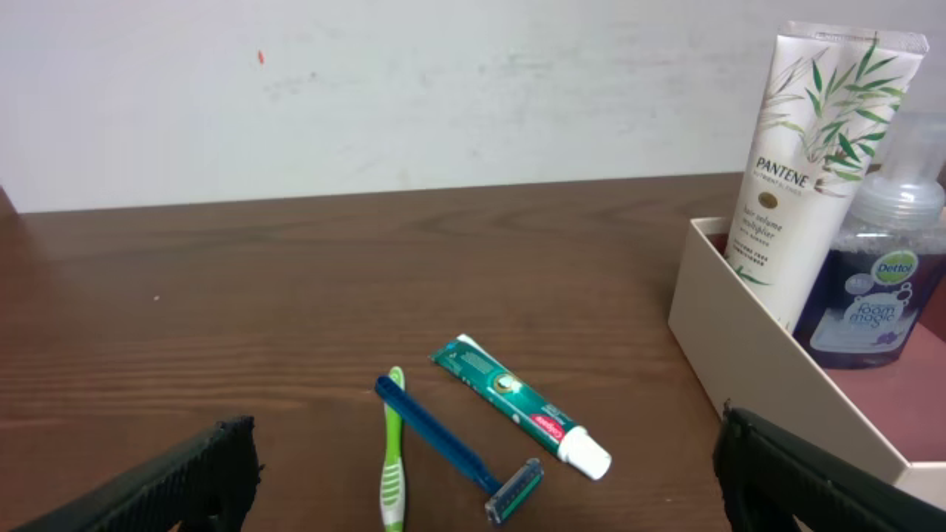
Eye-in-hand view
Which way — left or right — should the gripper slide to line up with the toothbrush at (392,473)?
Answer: left
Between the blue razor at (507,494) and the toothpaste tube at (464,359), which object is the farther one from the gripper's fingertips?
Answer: the toothpaste tube
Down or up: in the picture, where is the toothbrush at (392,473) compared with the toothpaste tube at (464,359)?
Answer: down
